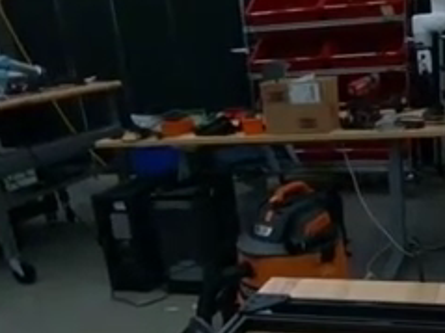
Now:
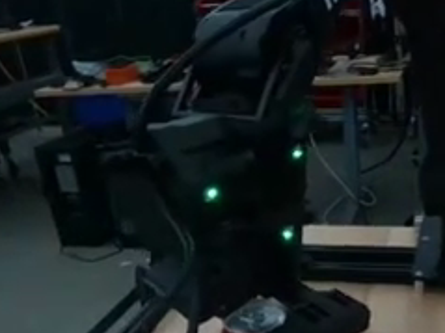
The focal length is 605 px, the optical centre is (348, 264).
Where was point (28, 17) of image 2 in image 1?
[92, 74]
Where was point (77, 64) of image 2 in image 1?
[135, 117]
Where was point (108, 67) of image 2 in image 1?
[164, 120]
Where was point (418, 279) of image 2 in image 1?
out of view
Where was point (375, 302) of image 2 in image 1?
out of view
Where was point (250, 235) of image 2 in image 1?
moved
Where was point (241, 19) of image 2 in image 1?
moved
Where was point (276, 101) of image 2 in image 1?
moved
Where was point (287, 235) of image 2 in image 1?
moved
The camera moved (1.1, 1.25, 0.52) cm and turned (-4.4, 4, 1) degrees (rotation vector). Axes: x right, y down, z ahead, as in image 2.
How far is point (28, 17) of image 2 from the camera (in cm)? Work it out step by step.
In image 1: (92, 74)
Lens distortion: small
Without the rotation = (92, 74) rotated by (4.4, -4, -1) degrees = (28, 19)
Parallax in y = 19 - 17 = 2 px, too small to triangulate
Depth ≈ 387.0 cm
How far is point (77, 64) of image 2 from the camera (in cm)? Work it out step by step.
In image 1: (135, 117)
Lens distortion: small
Without the rotation = (135, 117) rotated by (4.4, -4, -1) degrees = (78, 66)
Parallax in y = 66 - 64 = 2 px, too small to triangulate
Depth ≈ 303.4 cm
